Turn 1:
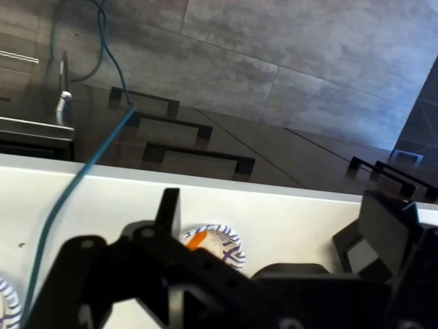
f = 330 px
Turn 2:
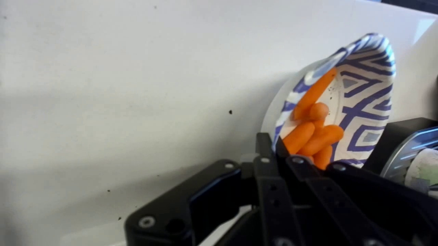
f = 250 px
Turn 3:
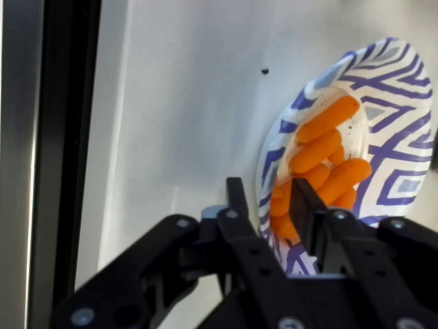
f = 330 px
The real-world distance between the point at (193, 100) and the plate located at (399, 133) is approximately 13.8 cm.
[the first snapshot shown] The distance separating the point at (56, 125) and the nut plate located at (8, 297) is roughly 22.0 cm.
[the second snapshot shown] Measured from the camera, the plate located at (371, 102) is 21.2 cm away.
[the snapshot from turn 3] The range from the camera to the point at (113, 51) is 13.9 cm.
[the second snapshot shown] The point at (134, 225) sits 8.3 cm from the camera.
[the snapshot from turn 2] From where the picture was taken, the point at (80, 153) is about 15.6 cm away.
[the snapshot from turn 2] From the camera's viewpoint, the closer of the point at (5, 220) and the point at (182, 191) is the point at (182, 191).
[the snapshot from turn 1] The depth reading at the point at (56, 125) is 43.5 cm.
